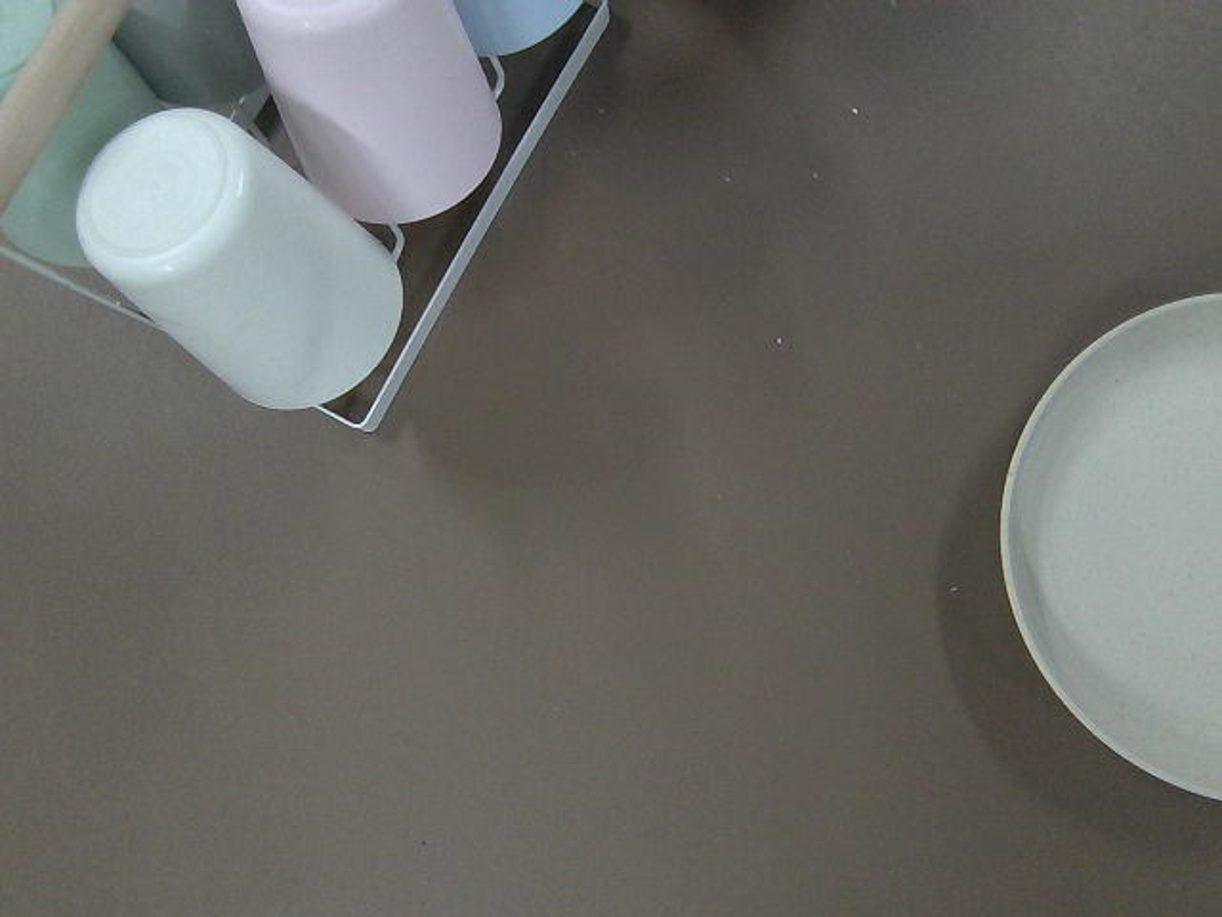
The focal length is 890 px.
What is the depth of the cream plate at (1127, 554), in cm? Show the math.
Real span ≈ 16.2 cm
Edge pixels: (1111, 329), (1111, 749)
Span in pixels = 749 - 329 = 420 px
Distance from the camera = focal length * real span / span in pixels = 890 * 16.2 / 420 = 34.3 cm
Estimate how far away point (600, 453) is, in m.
0.393
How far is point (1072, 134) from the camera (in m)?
0.390
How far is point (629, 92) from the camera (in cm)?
41.0
